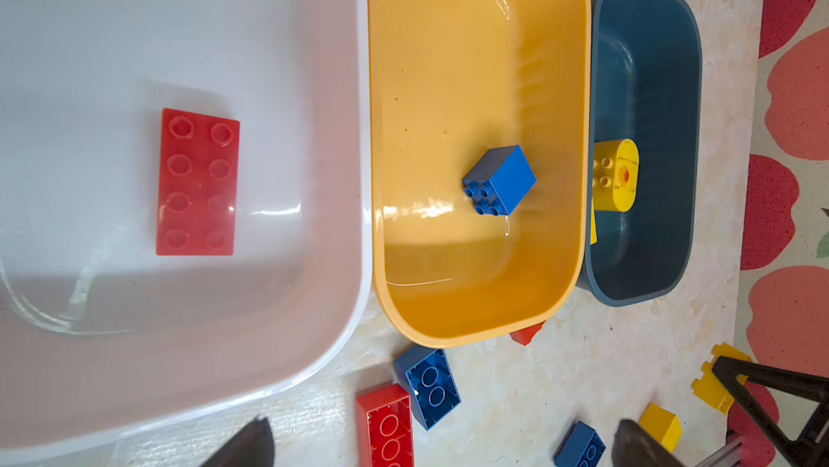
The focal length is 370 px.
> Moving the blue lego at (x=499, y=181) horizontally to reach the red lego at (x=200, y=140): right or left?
Left.
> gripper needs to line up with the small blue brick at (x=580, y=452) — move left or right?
Right.
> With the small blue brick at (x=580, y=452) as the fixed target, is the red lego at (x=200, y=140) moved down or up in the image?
Down.
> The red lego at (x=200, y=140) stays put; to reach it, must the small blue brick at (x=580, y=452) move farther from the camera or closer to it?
Closer.
